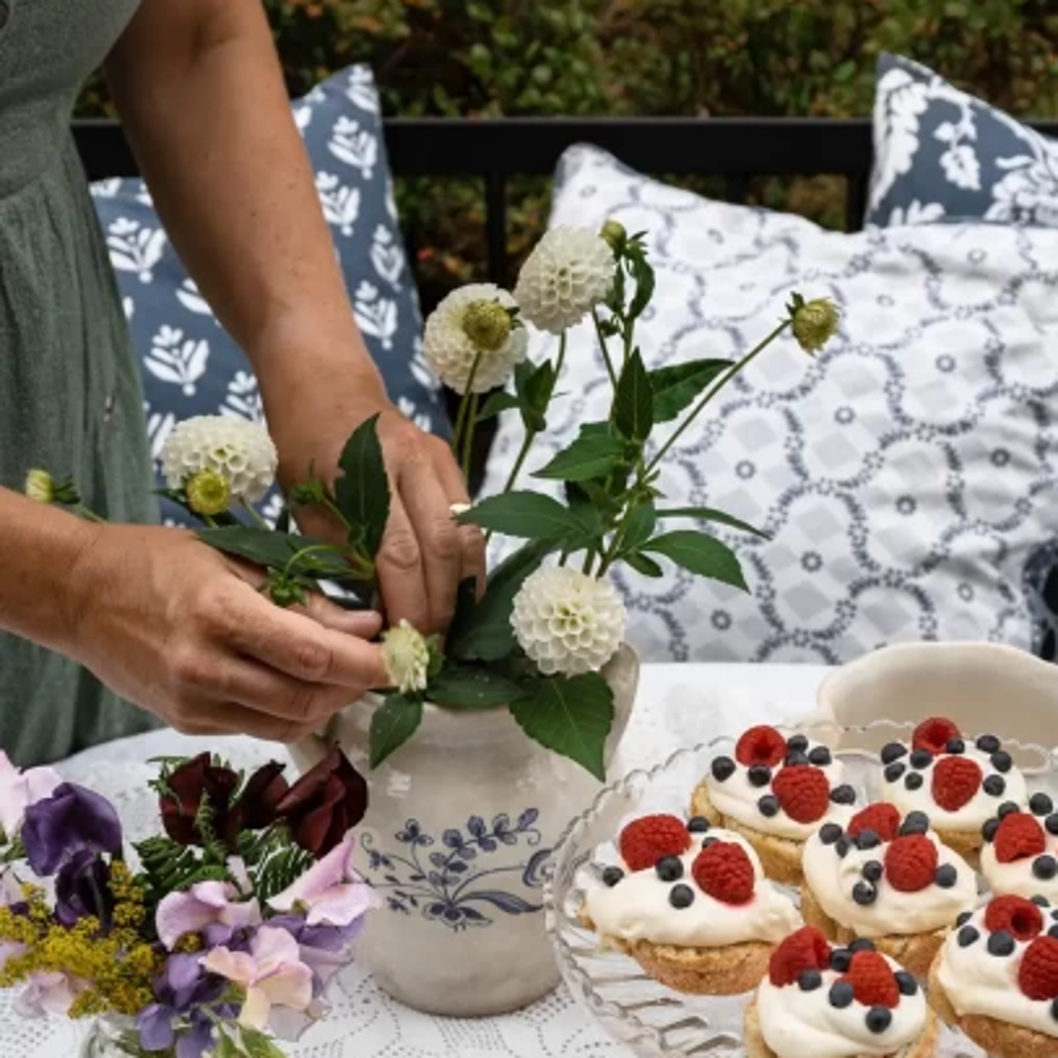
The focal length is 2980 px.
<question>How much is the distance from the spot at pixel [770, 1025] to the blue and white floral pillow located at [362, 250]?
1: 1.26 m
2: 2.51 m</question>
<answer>1</answer>
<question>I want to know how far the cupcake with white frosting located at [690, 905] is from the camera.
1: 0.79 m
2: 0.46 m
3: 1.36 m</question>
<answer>3</answer>
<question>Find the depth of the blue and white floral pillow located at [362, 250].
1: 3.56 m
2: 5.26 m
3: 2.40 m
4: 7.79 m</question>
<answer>3</answer>
